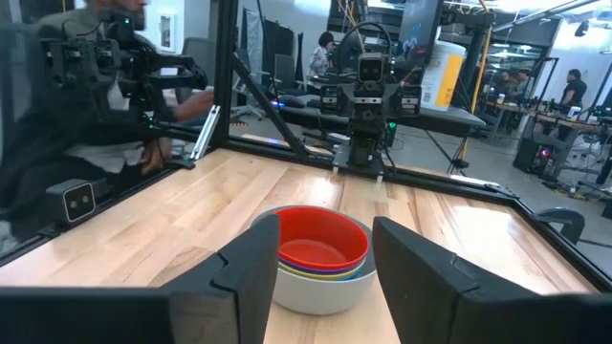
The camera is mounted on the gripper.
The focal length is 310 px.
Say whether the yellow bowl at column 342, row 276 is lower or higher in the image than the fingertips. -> lower
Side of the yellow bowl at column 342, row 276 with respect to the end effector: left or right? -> right
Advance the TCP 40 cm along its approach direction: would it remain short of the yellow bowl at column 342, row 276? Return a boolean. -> false
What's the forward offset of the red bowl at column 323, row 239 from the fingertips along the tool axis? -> 0.254 m
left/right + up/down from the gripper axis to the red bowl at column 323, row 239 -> 0.016 m to the right, 0.167 m down
